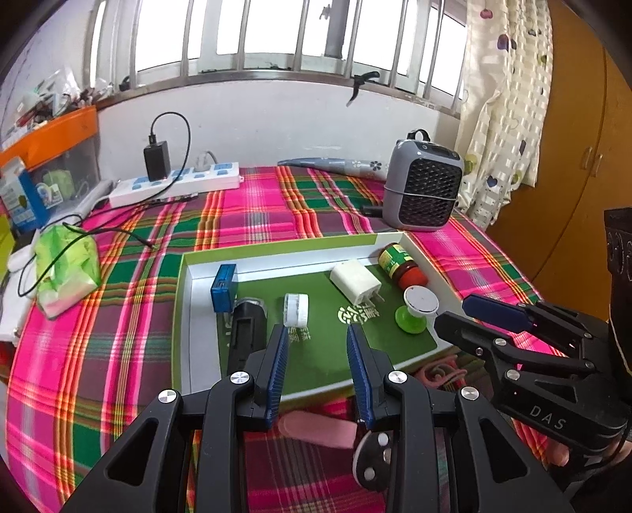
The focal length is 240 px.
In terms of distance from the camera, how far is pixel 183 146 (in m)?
0.486

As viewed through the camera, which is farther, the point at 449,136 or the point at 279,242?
the point at 449,136

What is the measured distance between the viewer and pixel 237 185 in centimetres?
38.4

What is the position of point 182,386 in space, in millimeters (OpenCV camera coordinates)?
(-88, 78, 130)

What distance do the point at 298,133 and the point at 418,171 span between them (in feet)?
1.323

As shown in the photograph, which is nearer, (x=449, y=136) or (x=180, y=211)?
(x=180, y=211)

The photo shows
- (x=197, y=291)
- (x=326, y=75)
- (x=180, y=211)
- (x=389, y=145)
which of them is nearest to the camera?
(x=197, y=291)

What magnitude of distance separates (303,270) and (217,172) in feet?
0.865

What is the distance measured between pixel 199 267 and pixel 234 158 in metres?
0.449

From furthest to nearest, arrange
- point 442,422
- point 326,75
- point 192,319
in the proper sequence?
1. point 326,75
2. point 192,319
3. point 442,422

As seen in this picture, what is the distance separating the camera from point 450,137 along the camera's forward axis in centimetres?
67.1

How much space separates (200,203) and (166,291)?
18.5cm

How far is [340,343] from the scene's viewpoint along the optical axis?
7.63 inches

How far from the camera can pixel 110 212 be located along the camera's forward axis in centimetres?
31.1

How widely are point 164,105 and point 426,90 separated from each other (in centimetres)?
74.2

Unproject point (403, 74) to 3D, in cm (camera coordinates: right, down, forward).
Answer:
(28.4, -62.9, 56.3)

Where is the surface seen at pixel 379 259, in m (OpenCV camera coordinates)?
(0.069, -0.010, 0.257)

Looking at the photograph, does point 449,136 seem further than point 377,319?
Yes

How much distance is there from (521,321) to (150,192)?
1.641ft

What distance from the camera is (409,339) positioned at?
0.664 feet

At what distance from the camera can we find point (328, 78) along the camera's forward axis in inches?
18.77

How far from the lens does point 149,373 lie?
14.8 cm

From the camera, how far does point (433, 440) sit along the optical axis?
0.155 ft
